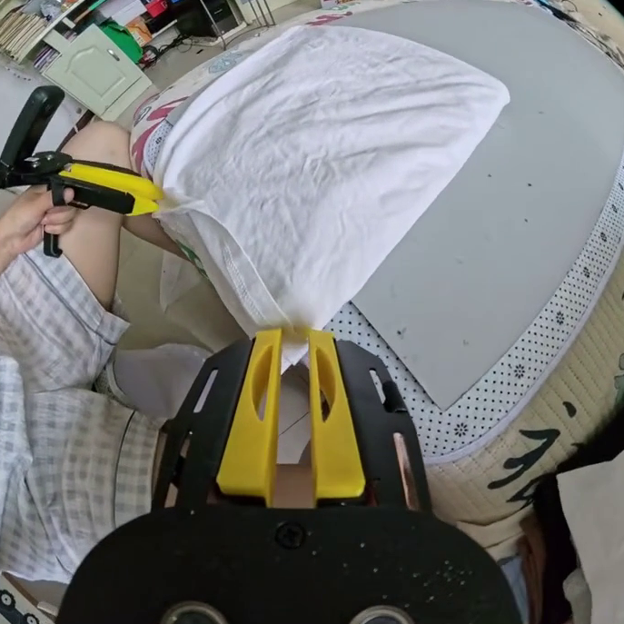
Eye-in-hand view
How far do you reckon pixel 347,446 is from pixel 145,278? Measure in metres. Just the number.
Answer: 1.104
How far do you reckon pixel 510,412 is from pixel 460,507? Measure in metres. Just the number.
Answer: 0.116
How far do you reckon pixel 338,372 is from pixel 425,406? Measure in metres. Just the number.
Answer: 0.134
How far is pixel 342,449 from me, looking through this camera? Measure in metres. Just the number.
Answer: 0.065
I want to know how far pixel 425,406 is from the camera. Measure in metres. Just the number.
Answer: 0.184
